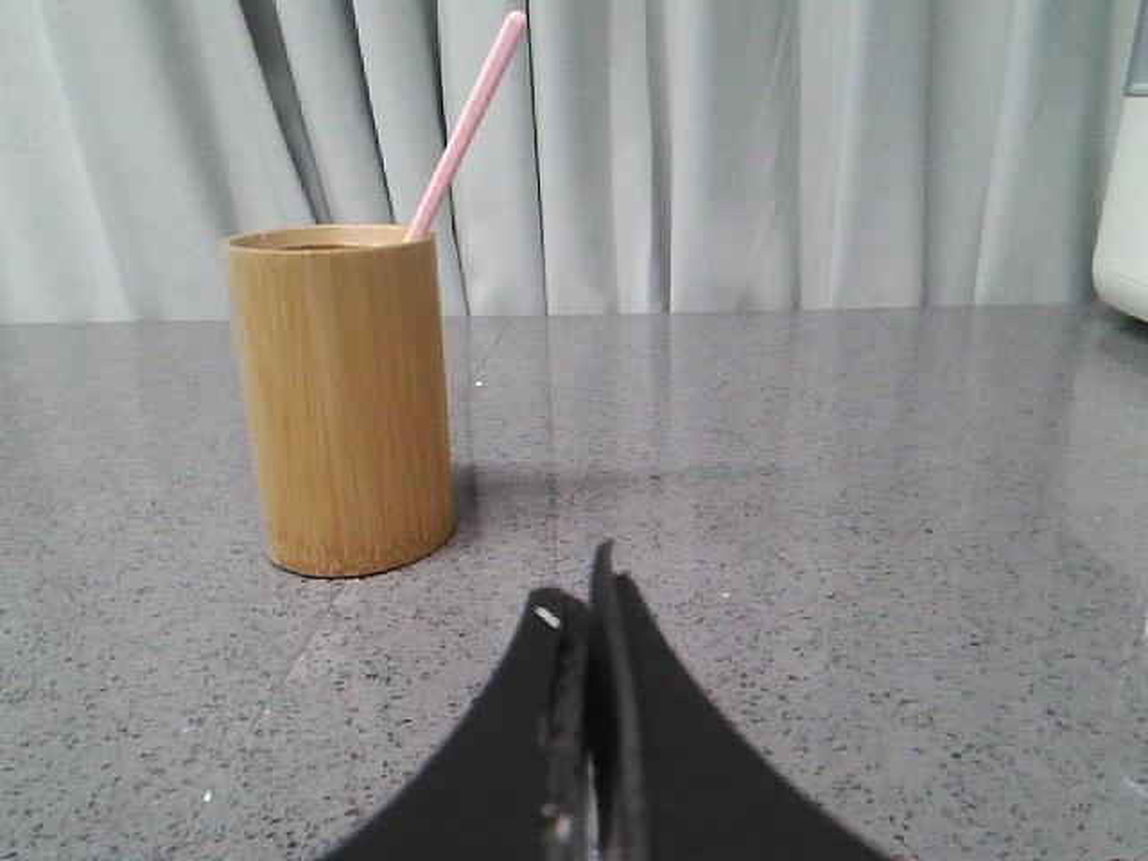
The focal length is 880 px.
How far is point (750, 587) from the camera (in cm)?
33.6
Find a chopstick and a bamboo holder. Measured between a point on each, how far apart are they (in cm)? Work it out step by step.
Chopstick: pixel (470, 121), depth ≈ 33.6 cm
Bamboo holder: pixel (345, 400), depth ≈ 33.1 cm
Gap across the image ≈ 11.6 cm
Depth gap = 33.6 − 33.1 = 0.5 cm
Total distance = √(gap across the image² + depth gap²) = √(11.6² + 0.5²) = 11.6 cm
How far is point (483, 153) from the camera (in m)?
0.743
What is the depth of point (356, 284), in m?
0.319
